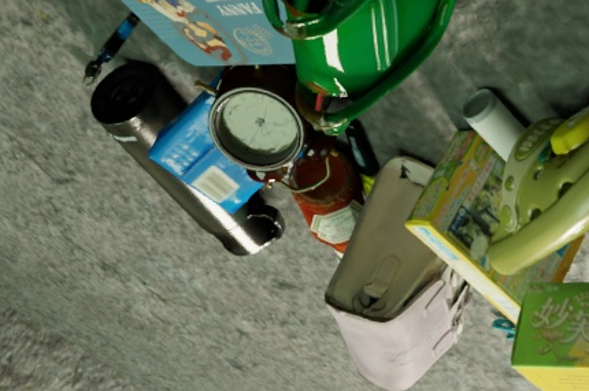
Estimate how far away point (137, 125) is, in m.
1.156
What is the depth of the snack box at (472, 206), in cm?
94.5
